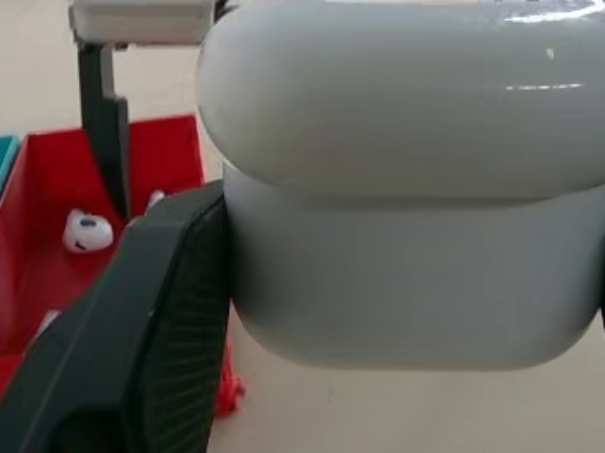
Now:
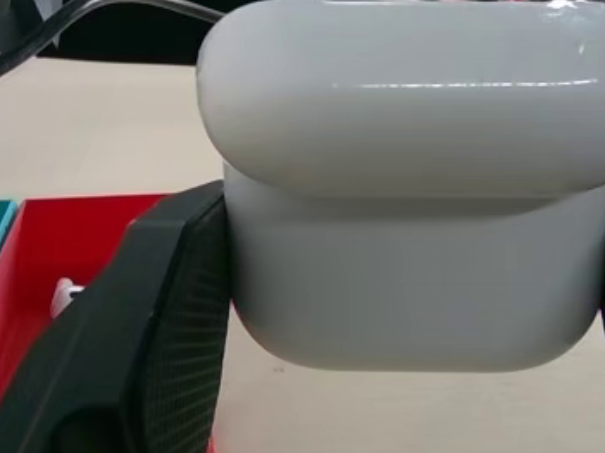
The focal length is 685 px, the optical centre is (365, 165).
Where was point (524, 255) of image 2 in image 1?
moved
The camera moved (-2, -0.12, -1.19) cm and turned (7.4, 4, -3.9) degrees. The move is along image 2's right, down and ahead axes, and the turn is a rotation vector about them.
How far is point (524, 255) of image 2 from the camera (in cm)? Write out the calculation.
Match in image 1: it moved, so can't triangulate
Depth by eye ≈ 8.5 cm
